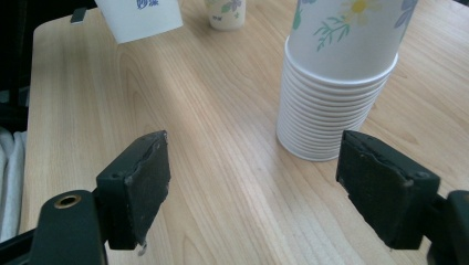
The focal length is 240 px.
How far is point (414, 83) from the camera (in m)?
0.264
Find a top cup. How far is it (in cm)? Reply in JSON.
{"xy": [347, 32], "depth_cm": 12.1}
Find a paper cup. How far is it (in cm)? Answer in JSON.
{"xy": [230, 14], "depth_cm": 32.9}
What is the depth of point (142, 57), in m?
0.329
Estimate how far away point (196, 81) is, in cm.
29.3
